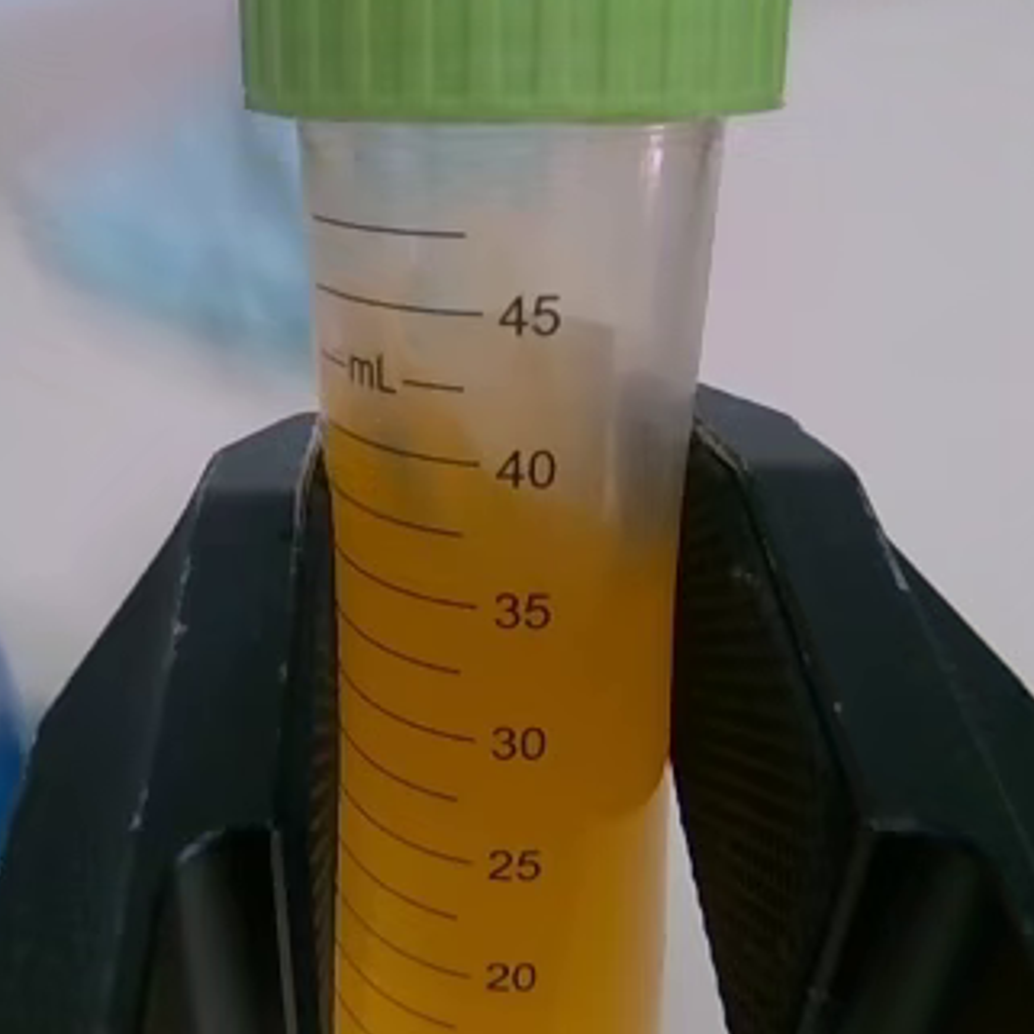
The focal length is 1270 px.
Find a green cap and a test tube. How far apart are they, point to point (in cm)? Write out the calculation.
Green cap: pixel (449, 4), depth ≈ 6.7 cm
Test tube: pixel (513, 69), depth ≈ 6.7 cm
Offset across the image ≈ 0.5 cm
Depth offset = 6.7 - 6.7 = 0.0 cm
Total distance = √(offset across the image² + depth offset²) = √(0.5² + 0.0²) = 0.5 cm
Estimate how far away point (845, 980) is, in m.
0.062
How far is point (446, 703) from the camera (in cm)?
8.3
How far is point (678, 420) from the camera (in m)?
0.080
